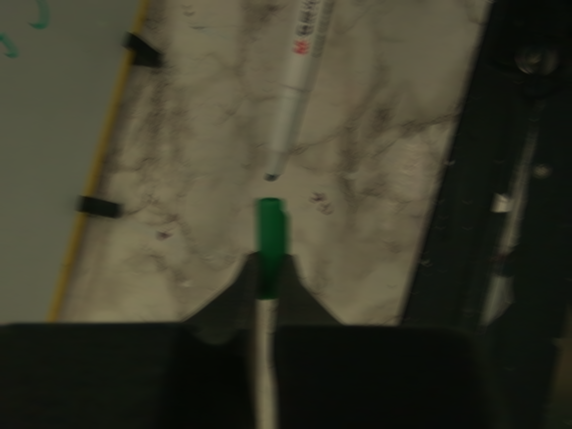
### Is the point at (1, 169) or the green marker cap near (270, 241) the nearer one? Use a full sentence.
Between the green marker cap near (270, 241) and the point at (1, 169), the nearer to the camera turns out to be the green marker cap near (270, 241).

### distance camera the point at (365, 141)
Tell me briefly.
The point at (365, 141) is at a depth of 30.3 centimetres.

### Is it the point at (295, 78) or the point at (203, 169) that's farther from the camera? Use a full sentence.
Between the point at (203, 169) and the point at (295, 78), the one that lies farther from the camera is the point at (203, 169).

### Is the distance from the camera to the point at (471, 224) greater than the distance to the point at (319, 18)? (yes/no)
Yes

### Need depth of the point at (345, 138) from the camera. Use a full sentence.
The estimated depth of the point at (345, 138) from the camera is 30.4 centimetres.

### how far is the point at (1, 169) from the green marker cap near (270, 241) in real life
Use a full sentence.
In the real scene, the green marker cap near (270, 241) and the point at (1, 169) are separated by 20.8 centimetres, point to point.

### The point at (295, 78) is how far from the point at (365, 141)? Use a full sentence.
The point at (365, 141) and the point at (295, 78) sit about 20.7 centimetres from each other.

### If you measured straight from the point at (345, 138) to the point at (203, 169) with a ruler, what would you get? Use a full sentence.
distance from the point at (345, 138) to the point at (203, 169) is roughly 12.6 centimetres

